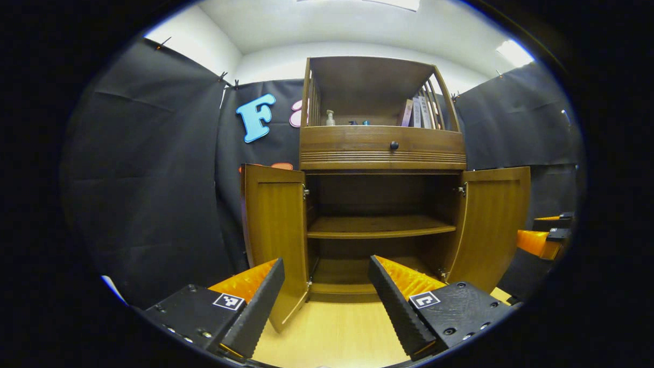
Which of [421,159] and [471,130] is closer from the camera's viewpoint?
[421,159]

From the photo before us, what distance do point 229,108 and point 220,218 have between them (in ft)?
2.55

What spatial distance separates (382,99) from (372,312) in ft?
3.58

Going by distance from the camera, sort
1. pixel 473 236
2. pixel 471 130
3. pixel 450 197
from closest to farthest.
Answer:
pixel 473 236, pixel 450 197, pixel 471 130

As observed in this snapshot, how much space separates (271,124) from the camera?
35.87 inches

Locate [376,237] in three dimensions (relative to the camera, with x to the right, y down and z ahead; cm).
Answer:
(14.1, 17.3, 45.6)

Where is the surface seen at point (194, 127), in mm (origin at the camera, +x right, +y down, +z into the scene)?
(-705, -337, 668)

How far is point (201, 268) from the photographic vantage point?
62.2 cm

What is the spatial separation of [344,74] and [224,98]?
810 millimetres

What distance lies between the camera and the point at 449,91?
956 millimetres

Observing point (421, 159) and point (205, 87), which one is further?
point (205, 87)

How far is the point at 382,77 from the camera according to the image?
61.2cm

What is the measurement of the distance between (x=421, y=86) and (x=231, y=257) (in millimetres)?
1548

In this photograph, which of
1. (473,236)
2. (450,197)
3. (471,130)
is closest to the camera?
(473,236)

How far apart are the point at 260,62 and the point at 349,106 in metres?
0.90

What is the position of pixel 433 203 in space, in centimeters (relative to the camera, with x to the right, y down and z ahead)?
(46.4, 9.6, 64.9)

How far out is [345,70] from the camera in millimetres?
588

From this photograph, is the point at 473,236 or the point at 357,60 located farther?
the point at 357,60

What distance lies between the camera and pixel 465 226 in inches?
15.59

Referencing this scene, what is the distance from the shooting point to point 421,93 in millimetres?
664

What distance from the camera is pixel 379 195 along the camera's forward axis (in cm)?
77.9

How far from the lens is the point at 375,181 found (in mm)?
777

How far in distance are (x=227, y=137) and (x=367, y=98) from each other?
2.728 ft
